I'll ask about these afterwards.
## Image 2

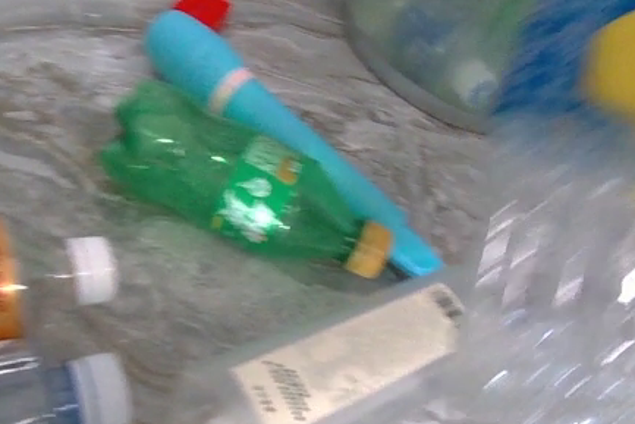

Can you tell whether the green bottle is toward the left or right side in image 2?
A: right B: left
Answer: B
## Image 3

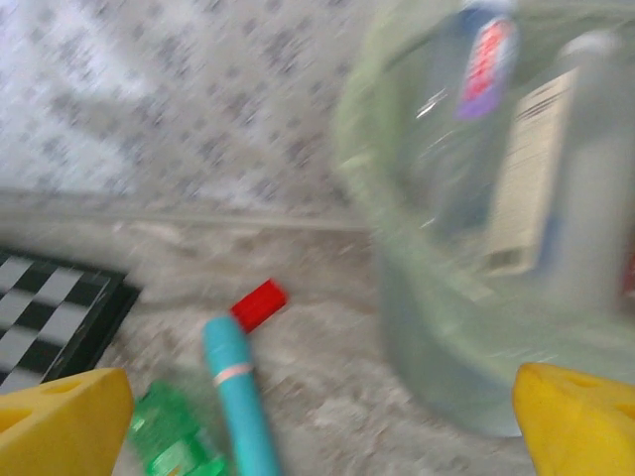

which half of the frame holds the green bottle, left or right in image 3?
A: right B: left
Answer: B
